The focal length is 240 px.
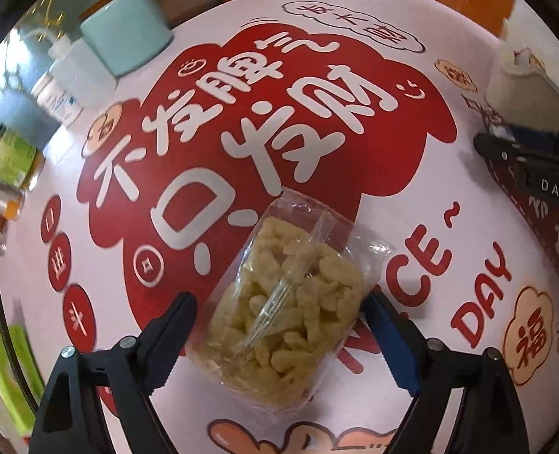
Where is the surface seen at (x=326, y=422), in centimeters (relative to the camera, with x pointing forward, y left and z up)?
(9.5, -2.7, -11.0)

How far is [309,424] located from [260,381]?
2.09 inches

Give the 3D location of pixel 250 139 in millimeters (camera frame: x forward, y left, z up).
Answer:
(155, 20, 61)

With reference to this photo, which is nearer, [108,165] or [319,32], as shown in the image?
[108,165]

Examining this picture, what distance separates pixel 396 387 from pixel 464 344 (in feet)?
0.169

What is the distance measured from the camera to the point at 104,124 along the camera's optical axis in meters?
0.197

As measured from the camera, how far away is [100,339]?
0.408 feet

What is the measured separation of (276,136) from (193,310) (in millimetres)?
121

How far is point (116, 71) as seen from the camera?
0.213 metres

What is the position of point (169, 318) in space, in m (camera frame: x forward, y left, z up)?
(0.086, 0.046, -0.038)

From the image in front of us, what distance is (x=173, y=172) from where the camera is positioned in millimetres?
156

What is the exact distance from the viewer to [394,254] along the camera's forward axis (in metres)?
0.120

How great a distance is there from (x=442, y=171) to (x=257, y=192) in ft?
0.423

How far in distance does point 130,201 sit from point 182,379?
133mm

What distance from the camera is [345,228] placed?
12.8cm

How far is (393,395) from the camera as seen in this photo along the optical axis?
9.5 centimetres

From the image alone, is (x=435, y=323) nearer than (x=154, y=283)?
Yes

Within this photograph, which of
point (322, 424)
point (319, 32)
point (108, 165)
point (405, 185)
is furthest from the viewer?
point (319, 32)

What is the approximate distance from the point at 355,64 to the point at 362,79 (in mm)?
26

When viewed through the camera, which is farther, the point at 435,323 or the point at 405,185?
the point at 405,185

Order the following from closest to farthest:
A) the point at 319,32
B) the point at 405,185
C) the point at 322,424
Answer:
the point at 322,424 → the point at 405,185 → the point at 319,32

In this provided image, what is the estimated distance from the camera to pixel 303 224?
0.357 ft

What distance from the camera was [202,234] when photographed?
0.138m
